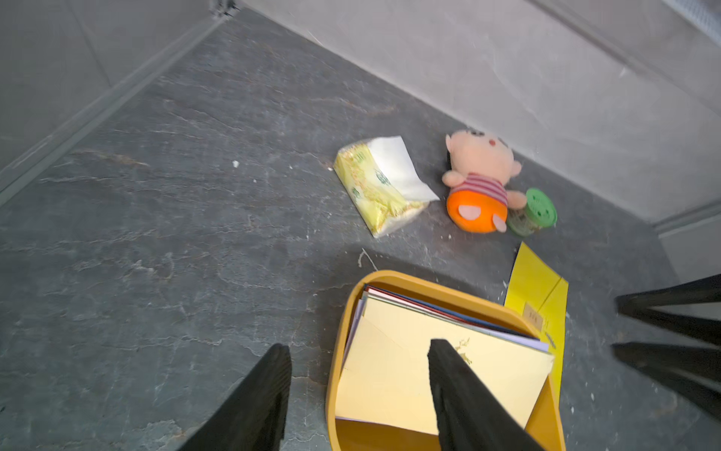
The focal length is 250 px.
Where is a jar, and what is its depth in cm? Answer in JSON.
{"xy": [533, 212], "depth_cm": 42.5}
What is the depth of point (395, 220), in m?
0.338
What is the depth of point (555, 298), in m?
0.415
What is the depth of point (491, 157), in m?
0.395
